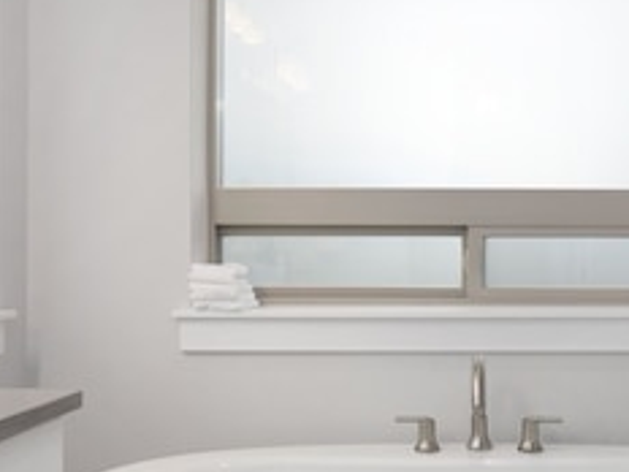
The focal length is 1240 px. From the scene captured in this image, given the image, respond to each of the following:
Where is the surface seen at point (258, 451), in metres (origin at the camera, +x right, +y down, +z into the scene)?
(-0.13, 0.51, 2.92)

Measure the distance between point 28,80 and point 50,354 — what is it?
690mm

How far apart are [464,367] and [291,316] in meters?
0.45

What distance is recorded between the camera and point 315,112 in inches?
133

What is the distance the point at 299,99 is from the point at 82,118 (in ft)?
1.83

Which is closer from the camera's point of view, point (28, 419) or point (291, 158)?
point (28, 419)

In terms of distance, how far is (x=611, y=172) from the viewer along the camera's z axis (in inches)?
129

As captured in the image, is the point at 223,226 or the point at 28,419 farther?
the point at 223,226

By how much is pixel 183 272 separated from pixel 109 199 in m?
0.26

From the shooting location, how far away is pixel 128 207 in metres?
3.22

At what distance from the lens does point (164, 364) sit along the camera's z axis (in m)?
3.18

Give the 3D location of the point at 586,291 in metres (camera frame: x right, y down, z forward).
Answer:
(0.72, 0.14, 3.23)

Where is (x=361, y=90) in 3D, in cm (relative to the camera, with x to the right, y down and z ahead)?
(13, -38, 335)

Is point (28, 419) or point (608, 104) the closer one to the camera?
point (28, 419)

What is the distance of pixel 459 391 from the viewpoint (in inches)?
122

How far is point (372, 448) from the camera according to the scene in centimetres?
295

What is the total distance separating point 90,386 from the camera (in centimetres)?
320

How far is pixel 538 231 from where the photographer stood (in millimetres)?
3248

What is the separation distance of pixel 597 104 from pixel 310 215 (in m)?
0.81

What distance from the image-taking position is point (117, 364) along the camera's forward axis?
320cm

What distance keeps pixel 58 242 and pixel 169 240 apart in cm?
28
